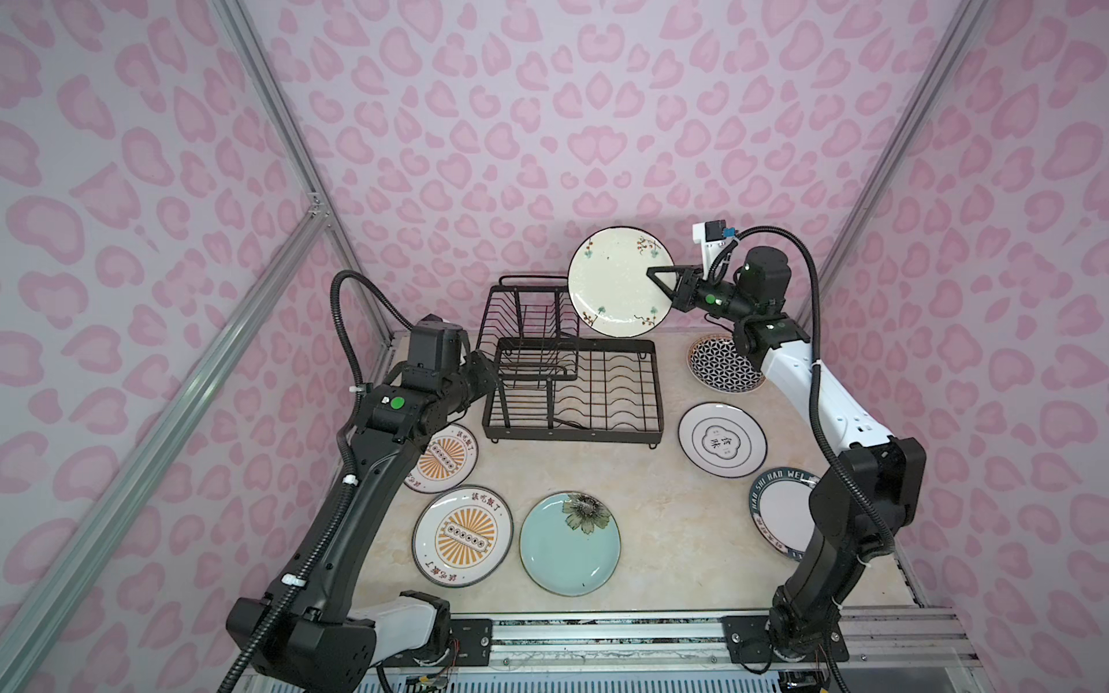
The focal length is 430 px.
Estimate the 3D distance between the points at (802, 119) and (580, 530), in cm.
92.4
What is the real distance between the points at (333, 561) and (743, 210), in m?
1.012
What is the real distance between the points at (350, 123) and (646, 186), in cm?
61.1
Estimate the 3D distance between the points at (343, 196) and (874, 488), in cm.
108.9
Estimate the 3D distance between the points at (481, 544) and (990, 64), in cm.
120.6
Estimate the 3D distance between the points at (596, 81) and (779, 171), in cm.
42.9
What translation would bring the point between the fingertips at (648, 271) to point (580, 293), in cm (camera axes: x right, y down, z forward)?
-12.1, 3.2, 3.6
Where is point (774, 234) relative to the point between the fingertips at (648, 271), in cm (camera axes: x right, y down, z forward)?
18.6, -4.1, -8.2
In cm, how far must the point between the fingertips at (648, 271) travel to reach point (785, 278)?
23.5
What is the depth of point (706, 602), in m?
0.801
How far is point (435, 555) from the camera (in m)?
0.843
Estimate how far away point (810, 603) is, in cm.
61.6
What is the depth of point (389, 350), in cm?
123.4
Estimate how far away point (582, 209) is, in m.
0.994
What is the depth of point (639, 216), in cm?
100.0
